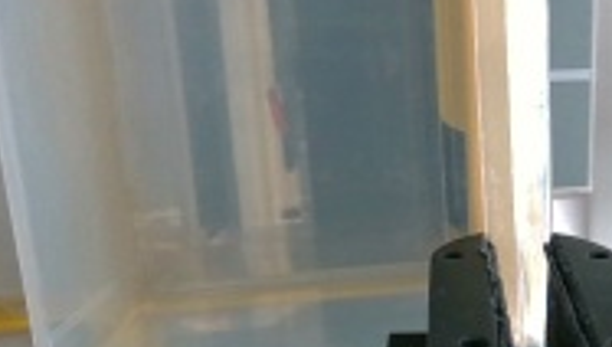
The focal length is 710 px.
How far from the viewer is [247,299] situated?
17.8cm

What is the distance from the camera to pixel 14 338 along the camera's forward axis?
184mm

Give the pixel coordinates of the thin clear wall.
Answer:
(234, 142)

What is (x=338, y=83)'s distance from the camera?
170 millimetres

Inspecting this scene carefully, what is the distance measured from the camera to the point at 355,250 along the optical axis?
0.17 metres

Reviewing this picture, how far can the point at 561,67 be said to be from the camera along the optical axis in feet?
6.58

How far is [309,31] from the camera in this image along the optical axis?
17.0 centimetres

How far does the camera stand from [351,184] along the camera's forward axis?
0.17m

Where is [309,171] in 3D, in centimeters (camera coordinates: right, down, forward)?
(0.2, 0.0, 17.4)

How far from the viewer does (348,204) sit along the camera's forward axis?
17.3 cm
